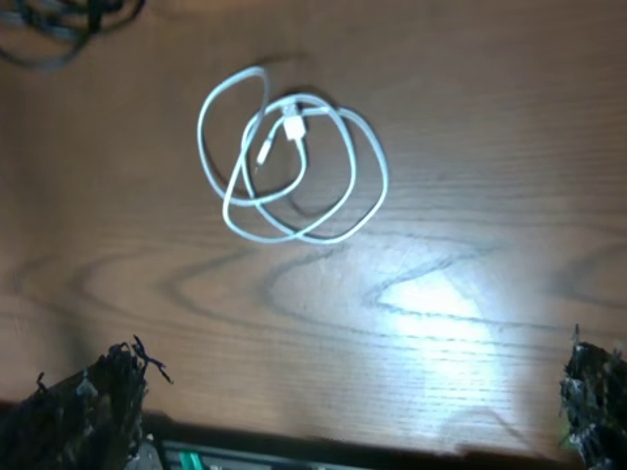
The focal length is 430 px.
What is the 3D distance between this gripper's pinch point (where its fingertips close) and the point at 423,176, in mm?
222

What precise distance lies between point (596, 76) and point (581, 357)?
223 mm

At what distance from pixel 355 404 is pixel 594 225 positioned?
0.245 meters

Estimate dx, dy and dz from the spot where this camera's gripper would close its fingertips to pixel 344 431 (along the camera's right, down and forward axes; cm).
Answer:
(2.3, 15.0, 30.1)

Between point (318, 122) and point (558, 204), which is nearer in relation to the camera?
point (558, 204)

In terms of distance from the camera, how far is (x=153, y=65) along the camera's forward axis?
1.087 ft

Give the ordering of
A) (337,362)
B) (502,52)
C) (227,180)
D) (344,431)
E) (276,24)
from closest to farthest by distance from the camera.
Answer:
(502,52)
(276,24)
(227,180)
(337,362)
(344,431)

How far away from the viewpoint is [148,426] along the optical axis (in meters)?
0.483

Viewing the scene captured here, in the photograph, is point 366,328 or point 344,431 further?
point 344,431

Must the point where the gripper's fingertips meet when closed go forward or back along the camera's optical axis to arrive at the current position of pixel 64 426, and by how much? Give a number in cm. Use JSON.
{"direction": "back", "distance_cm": 2.1}

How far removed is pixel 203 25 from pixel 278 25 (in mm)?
59

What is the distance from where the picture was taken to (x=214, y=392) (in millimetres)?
433

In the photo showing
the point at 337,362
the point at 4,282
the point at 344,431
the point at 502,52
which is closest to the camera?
the point at 502,52

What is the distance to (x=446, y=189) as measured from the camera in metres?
0.289

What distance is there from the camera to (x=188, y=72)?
1.061ft

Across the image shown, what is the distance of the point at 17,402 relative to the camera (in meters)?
0.555

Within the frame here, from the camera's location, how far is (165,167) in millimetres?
360

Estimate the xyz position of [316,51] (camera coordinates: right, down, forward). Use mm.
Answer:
(3, -125, 287)

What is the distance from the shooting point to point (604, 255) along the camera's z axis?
268mm

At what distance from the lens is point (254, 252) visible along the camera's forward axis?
1.181ft

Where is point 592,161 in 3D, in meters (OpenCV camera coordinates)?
(0.175, -0.046, 0.252)

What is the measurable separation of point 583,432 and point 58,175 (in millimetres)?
440

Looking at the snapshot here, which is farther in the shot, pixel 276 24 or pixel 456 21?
pixel 276 24

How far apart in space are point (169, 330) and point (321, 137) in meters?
0.250

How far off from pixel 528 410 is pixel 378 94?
10.67 inches

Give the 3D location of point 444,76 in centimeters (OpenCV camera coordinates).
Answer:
(8.4, -10.2, 26.5)

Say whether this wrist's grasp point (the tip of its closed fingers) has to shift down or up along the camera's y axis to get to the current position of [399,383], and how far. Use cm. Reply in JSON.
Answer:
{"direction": "down", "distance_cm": 9.2}
